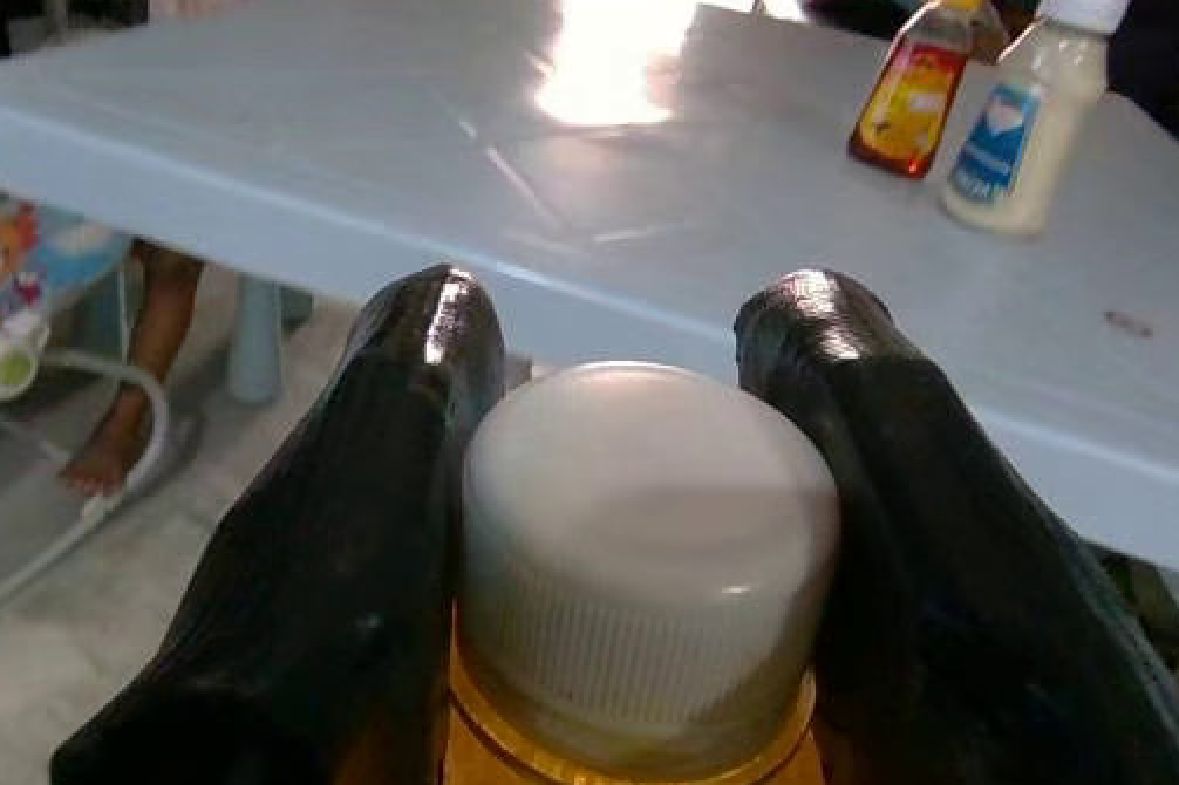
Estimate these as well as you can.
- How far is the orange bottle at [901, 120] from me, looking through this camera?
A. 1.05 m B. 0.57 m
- B
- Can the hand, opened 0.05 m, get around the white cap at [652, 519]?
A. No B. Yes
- B
